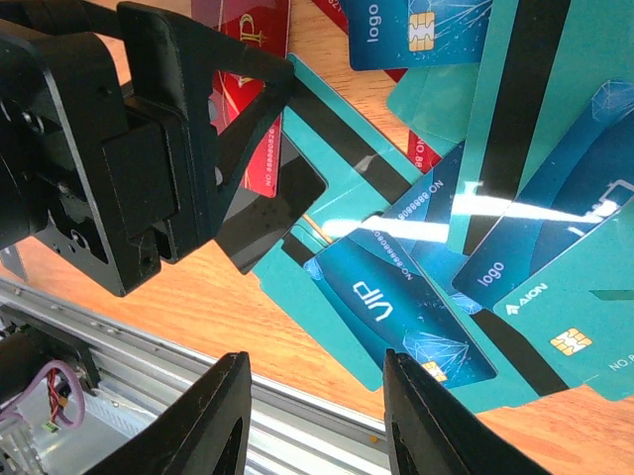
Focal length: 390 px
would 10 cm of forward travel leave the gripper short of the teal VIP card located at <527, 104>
No.
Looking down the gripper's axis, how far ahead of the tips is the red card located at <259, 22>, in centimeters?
11.0
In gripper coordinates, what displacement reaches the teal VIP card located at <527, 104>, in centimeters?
6.3 to the right; 5.7 up; 5.1 forward
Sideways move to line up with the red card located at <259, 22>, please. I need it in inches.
1.0 to the left
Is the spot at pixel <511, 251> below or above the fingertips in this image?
Above.
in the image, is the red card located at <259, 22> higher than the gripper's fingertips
Yes.
